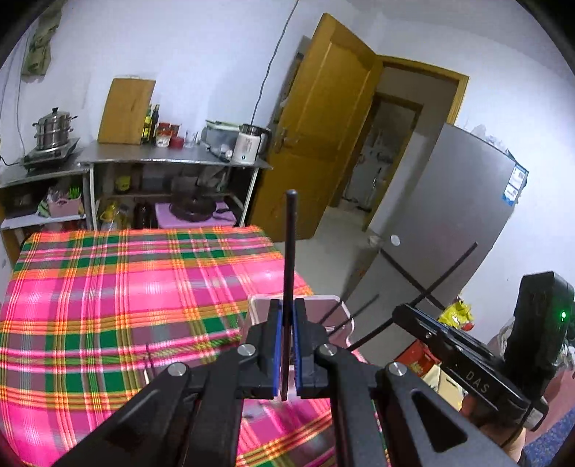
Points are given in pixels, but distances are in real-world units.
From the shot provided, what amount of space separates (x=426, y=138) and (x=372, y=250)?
159.9 centimetres

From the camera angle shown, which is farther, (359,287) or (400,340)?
(359,287)

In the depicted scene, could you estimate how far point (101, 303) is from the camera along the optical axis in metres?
0.297

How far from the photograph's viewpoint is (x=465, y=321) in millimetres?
897

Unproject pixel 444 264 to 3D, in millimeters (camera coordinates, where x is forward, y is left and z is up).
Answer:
(857, -734, -134)

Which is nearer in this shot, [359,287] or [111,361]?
[111,361]

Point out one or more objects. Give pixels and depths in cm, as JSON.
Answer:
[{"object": "black chopstick", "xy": [290, 274], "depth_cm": 9.7}]

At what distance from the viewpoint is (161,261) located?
1.492 feet

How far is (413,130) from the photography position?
2323 millimetres

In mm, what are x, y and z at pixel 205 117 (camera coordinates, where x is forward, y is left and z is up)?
(1373, 577, 833)

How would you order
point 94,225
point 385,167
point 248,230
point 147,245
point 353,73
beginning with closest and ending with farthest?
point 147,245, point 248,230, point 94,225, point 353,73, point 385,167

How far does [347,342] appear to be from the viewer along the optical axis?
0.302 m

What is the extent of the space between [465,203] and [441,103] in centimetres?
218.1

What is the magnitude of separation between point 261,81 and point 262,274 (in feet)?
5.105

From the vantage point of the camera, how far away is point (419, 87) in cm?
212.9

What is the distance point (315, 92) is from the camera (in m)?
1.352

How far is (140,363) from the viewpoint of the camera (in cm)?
25.1

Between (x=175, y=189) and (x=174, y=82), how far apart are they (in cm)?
76.9
